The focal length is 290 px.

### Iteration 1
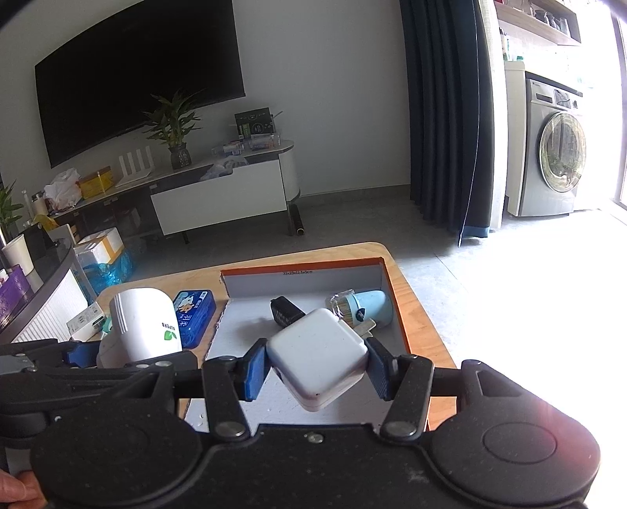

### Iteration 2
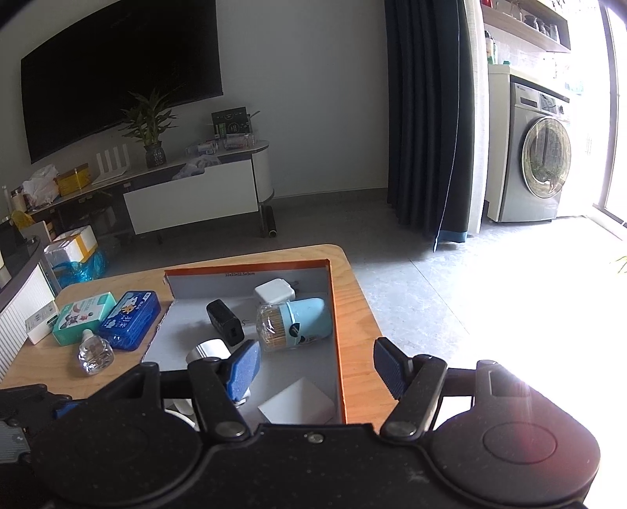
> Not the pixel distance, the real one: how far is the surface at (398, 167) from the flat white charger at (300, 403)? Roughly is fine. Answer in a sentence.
Measured point to point, the surface at (398, 167) and the flat white charger at (300, 403) are 141 centimeters apart.
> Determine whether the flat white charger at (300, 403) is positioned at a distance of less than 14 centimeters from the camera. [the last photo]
no
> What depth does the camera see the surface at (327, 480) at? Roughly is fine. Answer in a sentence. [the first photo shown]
The z-distance from the camera to the surface at (327, 480) is 4 centimeters.
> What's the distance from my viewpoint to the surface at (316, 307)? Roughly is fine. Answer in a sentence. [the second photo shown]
The z-distance from the camera to the surface at (316, 307) is 29 centimeters.
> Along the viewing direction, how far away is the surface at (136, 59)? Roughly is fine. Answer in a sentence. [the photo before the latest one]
The camera sees the surface at (136, 59) at a depth of 101 centimeters.
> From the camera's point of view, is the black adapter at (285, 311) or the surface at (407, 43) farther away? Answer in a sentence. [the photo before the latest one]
Comparing how far the surface at (407, 43) and the black adapter at (285, 311) are from the camera, the farther is the surface at (407, 43).
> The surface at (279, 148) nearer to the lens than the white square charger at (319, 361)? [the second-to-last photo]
no
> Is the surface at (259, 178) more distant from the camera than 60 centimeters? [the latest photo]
yes
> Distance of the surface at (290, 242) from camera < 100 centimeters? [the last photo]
no
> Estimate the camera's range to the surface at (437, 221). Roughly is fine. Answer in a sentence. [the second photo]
The surface at (437, 221) lies at roughly 113 centimeters from the camera.
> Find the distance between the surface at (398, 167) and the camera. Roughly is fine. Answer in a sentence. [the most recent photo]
From the lens, the surface at (398, 167) is about 139 centimeters away.
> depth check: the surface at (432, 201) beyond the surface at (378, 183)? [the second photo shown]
no
